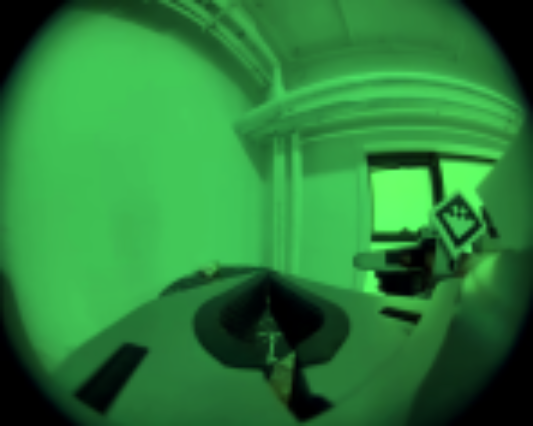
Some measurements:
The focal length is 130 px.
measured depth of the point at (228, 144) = 112 centimetres
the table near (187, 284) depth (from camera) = 68 centimetres
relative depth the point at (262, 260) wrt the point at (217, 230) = 58 centimetres
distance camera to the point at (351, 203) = 111 centimetres
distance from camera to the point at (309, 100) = 78 centimetres
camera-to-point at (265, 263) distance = 159 centimetres
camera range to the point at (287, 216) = 122 centimetres
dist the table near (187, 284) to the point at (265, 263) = 106 centimetres
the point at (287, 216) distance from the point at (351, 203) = 65 centimetres
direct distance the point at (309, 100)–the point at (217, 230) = 132 centimetres
